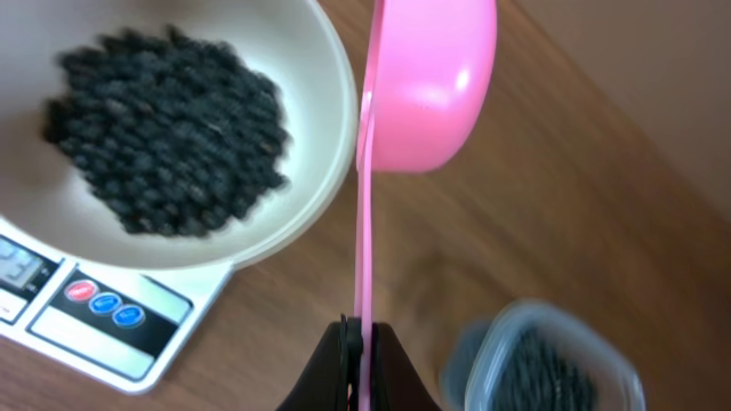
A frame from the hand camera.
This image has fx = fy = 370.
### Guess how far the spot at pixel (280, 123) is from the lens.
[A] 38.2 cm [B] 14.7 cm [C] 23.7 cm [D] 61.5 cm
[C] 23.7 cm

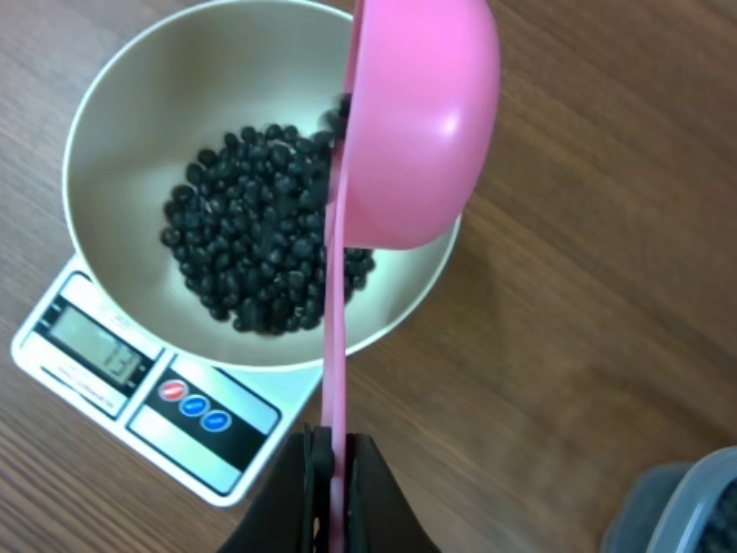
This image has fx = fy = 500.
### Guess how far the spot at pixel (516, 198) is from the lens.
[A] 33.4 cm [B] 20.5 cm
[A] 33.4 cm

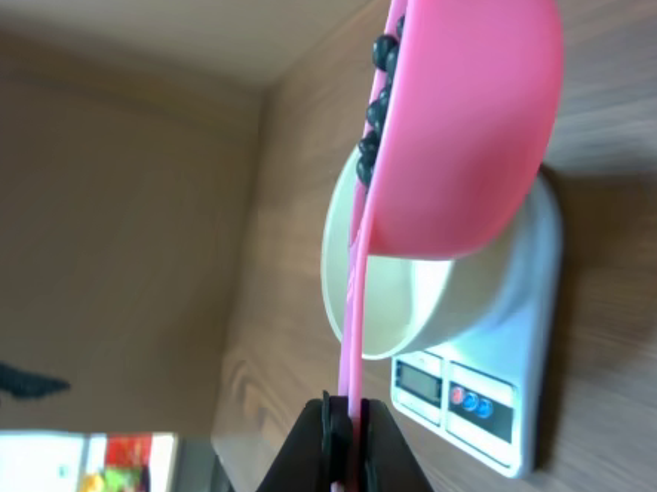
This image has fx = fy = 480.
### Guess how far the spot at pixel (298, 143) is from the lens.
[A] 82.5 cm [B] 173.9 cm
[A] 82.5 cm

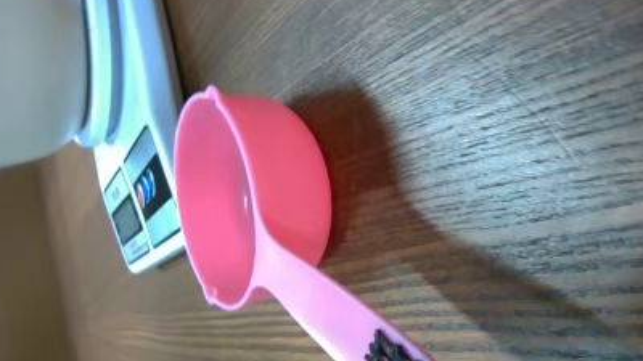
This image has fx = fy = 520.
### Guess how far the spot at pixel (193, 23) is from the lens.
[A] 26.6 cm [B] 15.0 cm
[A] 26.6 cm

